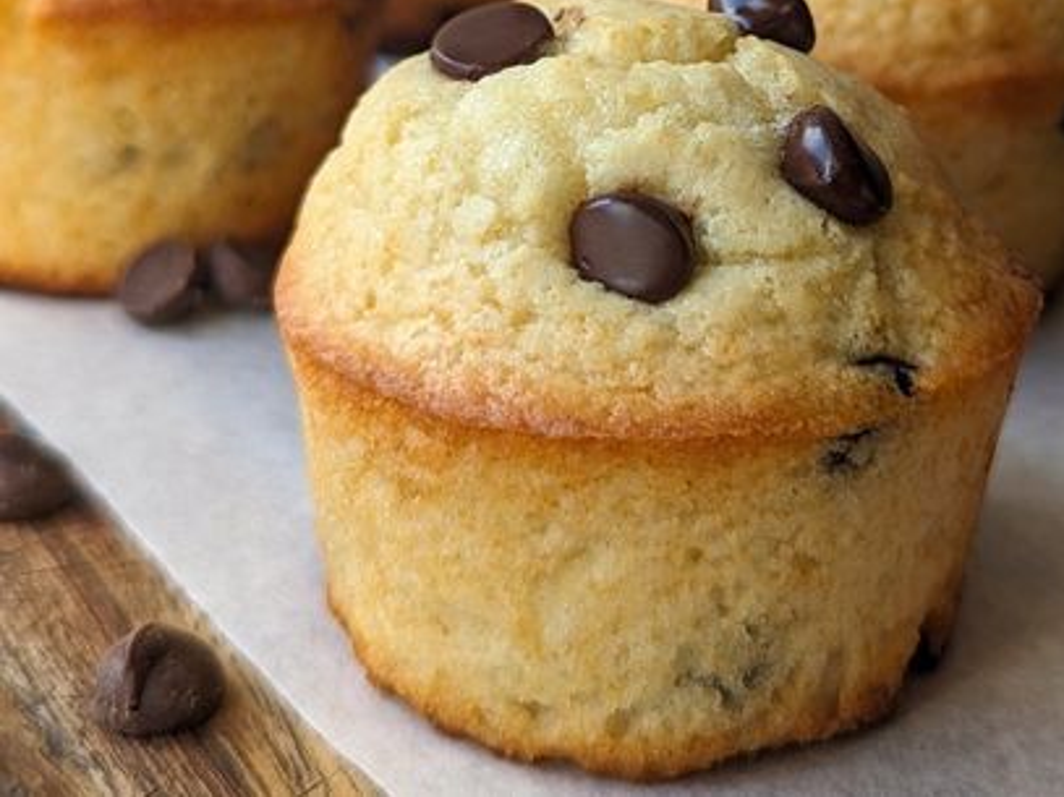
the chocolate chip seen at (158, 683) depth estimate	24.7cm
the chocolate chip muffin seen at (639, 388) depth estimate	23.7cm
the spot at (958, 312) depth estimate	25.0cm
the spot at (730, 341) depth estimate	23.9cm
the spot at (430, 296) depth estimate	24.6cm
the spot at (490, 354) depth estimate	24.0cm
